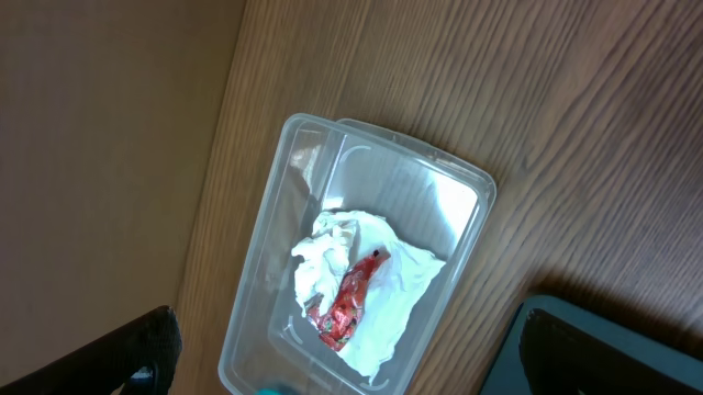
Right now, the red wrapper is 13 inches from the gripper tips.
